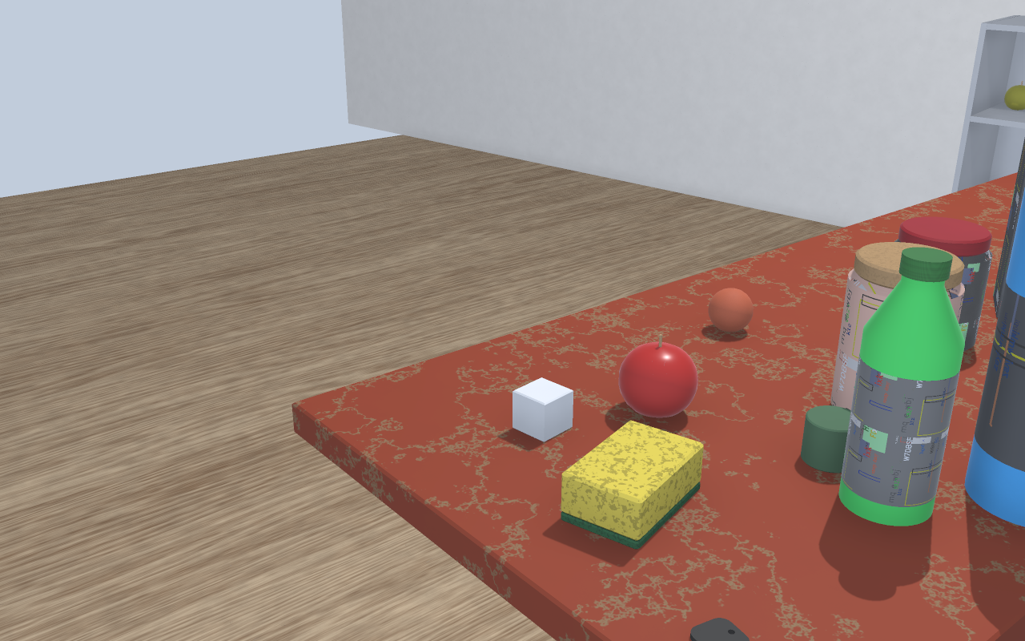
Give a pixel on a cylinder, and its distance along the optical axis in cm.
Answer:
(826, 437), 72.5 cm

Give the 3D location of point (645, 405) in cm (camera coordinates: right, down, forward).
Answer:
(10.4, 6.7, 78.9)

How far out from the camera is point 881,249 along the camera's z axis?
2.575 ft

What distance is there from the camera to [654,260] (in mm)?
3802

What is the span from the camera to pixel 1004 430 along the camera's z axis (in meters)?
0.665

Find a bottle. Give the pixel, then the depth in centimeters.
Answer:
(903, 396), 63.7 centimeters

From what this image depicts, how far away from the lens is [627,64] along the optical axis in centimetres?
468.0

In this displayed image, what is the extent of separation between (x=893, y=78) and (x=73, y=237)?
330.6 centimetres

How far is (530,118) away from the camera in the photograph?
5168 mm

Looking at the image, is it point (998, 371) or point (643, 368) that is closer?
point (998, 371)

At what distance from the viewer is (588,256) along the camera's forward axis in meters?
3.834

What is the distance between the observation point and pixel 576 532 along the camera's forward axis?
664mm

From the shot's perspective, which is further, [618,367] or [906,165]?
[906,165]

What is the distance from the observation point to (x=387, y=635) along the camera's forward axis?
1.844 metres

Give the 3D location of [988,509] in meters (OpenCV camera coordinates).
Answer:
(0.327, 0.129, 0.688)

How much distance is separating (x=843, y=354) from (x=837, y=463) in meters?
0.103

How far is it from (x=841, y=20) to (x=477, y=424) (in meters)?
3.650

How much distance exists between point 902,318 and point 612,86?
14.081ft

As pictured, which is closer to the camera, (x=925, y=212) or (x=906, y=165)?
(x=925, y=212)
